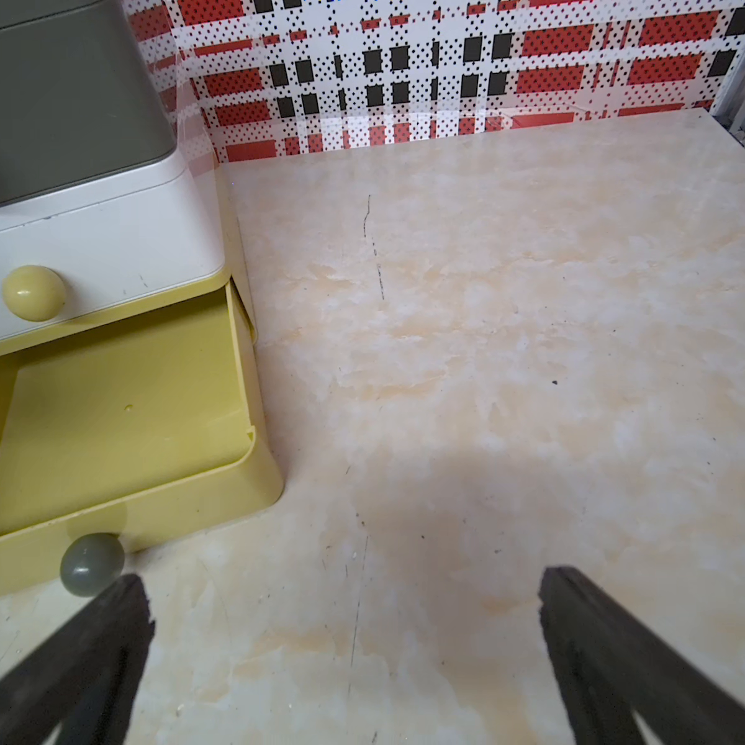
### Would a leftward sideways sweep of the gripper, in the camera's view, be the direction that could clip the yellow knob?
yes

### Turned upside down by a half turn, would the image show the white drawer @ (x=129, y=246) in its left half?
no

### I want to add a text label beside the yellow knob on its side facing the gripper. Should it go to the right or left of the yellow knob?
right

